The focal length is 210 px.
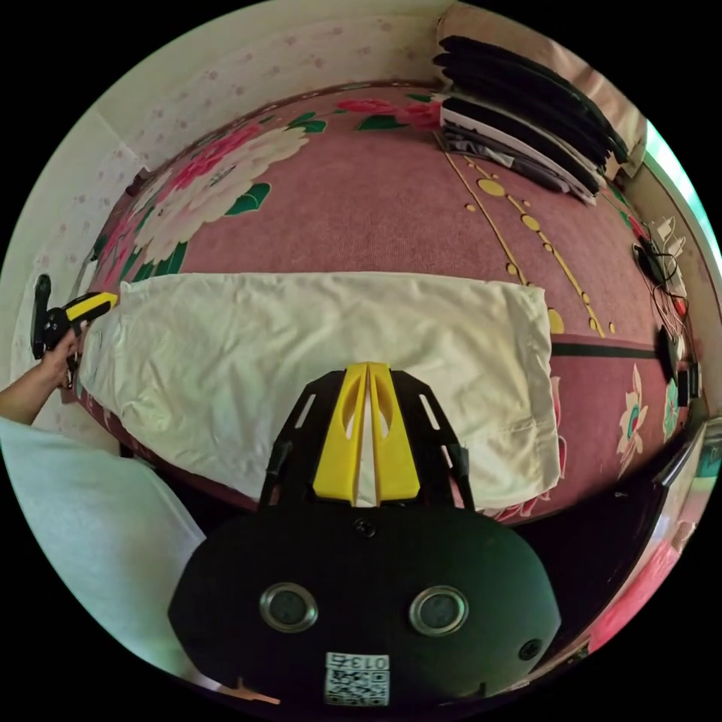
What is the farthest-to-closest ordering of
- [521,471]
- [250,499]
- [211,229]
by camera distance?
[211,229] > [250,499] > [521,471]

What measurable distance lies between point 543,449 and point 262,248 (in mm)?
547

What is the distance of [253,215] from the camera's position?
356mm

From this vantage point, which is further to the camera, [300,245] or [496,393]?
[300,245]

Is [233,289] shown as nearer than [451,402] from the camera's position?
No

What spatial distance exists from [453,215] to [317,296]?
287mm

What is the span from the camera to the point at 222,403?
0.894 ft

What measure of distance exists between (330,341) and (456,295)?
0.172 metres

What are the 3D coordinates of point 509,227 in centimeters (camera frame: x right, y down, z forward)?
(27.4, -26.6, 28.6)

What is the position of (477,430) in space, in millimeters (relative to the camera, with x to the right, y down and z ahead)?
(135, 72, 225)

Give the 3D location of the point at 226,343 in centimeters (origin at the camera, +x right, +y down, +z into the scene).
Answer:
(-21.2, -4.1, 28.7)

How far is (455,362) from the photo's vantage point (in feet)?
0.791

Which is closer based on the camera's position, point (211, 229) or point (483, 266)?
point (483, 266)

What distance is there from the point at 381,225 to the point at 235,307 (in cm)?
27.7

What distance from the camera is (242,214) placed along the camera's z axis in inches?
14.24

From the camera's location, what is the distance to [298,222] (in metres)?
0.333

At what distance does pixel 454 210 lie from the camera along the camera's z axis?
0.303m

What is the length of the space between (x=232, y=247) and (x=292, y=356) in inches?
11.87

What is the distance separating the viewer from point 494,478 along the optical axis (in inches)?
8.22

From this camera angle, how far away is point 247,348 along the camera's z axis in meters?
0.281

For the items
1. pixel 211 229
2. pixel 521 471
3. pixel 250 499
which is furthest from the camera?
pixel 211 229

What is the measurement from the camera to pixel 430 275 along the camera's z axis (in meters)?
0.252

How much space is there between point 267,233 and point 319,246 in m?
0.130
